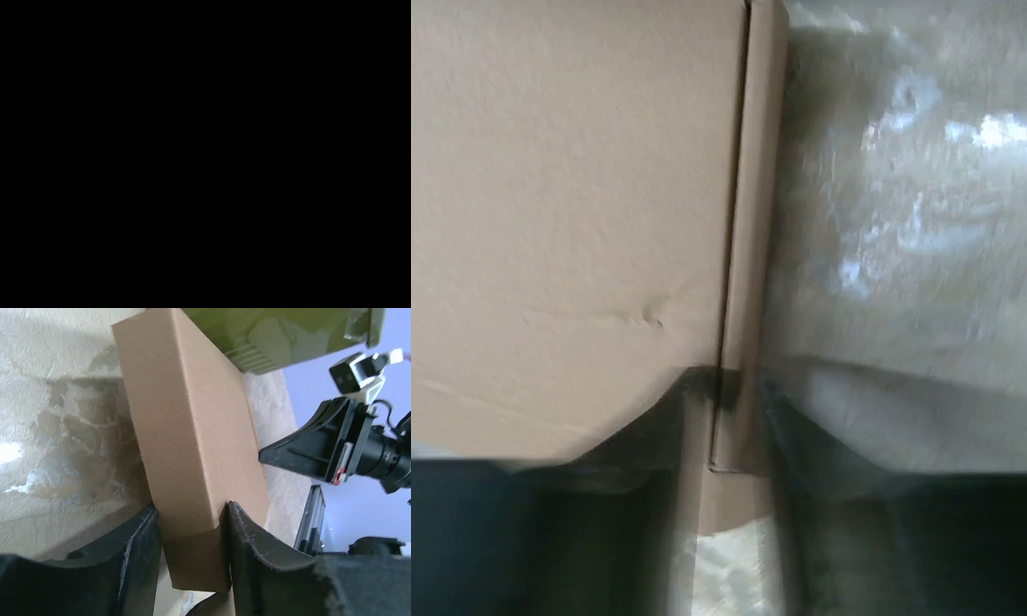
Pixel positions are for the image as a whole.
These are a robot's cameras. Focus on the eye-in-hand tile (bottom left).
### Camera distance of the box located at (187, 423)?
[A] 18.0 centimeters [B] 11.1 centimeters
B

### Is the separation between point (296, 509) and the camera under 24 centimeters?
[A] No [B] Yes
A

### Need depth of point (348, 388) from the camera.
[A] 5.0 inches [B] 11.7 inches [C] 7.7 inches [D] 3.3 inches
B

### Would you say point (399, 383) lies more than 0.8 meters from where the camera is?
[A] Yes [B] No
B

